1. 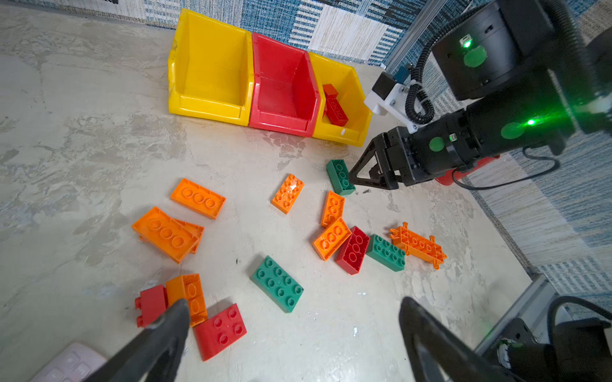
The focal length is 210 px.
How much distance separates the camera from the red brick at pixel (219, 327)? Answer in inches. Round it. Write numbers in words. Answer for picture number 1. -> nine inches
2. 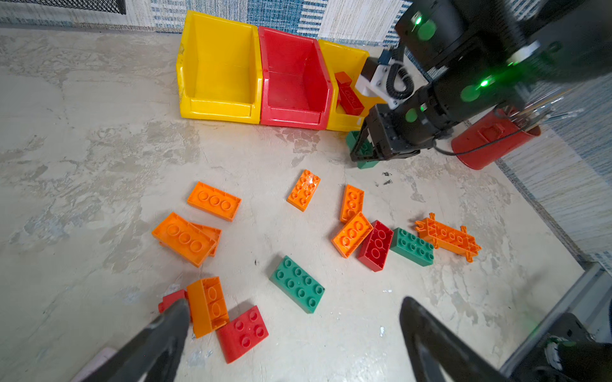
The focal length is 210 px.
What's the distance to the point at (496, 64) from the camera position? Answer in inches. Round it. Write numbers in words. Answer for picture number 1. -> seven inches
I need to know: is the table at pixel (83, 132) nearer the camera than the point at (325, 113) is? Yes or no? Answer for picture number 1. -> yes
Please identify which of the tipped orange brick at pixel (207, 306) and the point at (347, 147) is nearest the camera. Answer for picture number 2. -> the tipped orange brick at pixel (207, 306)
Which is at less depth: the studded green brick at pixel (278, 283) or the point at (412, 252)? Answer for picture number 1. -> the studded green brick at pixel (278, 283)
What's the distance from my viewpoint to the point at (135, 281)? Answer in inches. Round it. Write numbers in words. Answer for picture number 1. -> nine inches
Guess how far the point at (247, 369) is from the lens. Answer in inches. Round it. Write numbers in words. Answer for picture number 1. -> nine inches
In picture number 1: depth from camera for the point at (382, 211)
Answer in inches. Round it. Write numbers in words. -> seventeen inches
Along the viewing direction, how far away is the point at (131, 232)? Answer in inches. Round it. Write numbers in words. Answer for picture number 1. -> ten inches
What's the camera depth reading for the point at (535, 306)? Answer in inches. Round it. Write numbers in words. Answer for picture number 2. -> fifteen inches
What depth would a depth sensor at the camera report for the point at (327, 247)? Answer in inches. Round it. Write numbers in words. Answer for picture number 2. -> twelve inches
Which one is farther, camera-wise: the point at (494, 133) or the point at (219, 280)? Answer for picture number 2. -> the point at (494, 133)
